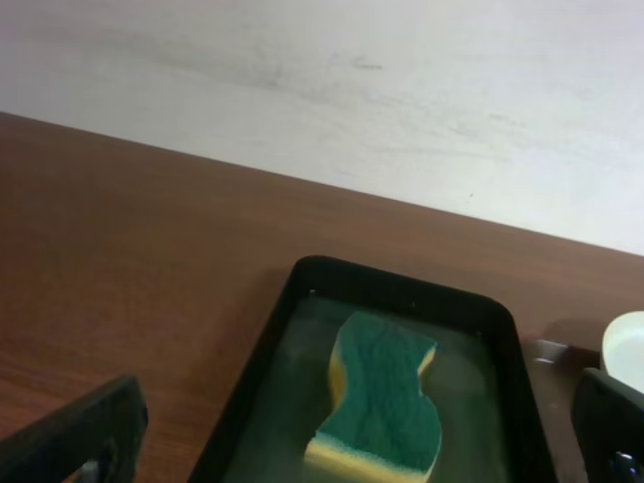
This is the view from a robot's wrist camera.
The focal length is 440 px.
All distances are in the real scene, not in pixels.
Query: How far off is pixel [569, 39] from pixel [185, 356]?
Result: around 0.539 meters
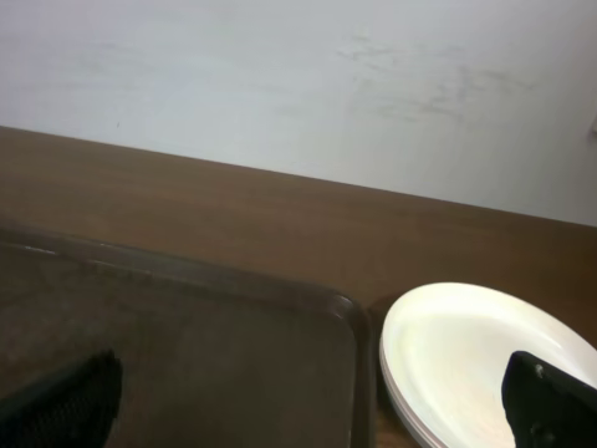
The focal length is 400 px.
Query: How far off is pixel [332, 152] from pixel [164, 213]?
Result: around 0.266 meters
